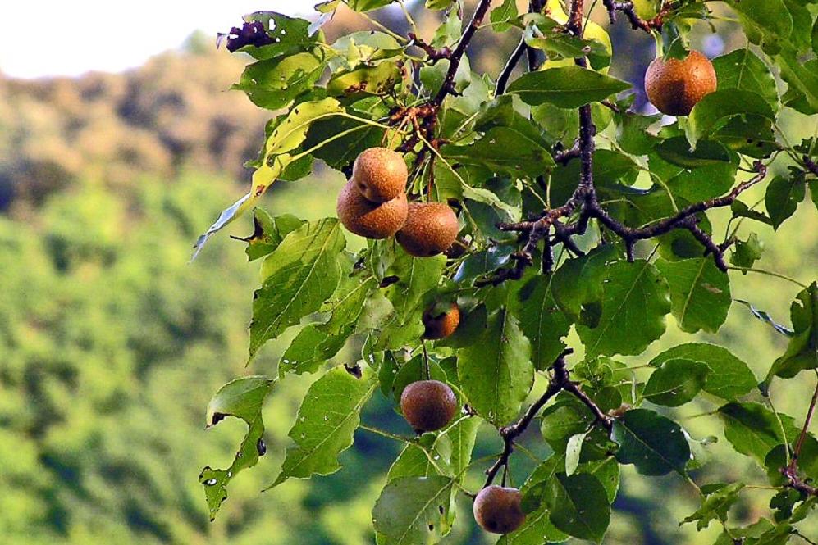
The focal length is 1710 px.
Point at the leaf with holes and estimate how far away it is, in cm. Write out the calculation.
Location: (253, 442)
Opposite edges: (212, 519), (253, 376)
Size in pixels = sqrt((253 - 212)**2 + (519 - 376)**2) = 149 px
Real size ~ 8.0 cm
Distance = focal length * real size / size in pixels = 1710 * 8.0 / 149 = 91.8 cm
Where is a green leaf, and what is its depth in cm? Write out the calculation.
Location: (273, 159)
Opposite edges: (193, 257), (326, 98)
Size in pixels = sqrt((326 - 193)**2 + (257 - 98)**2) = 207 px
Real size ~ 9.8 cm
Distance = focal length * real size / size in pixels = 1710 * 9.8 / 207 = 81.0 cm
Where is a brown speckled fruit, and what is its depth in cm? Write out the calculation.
Location: (370, 213)
Opposite edges: (336, 206), (404, 221)
Size in pixels = sqrt((404 - 336)**2 + (221 - 206)**2) = 70 px
Real size ~ 3.3 cm
Distance = focal length * real size / size in pixels = 1710 * 3.3 / 70 = 80.6 cm
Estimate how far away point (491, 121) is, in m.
0.823
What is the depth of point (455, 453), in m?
0.992
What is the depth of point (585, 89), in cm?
83.0
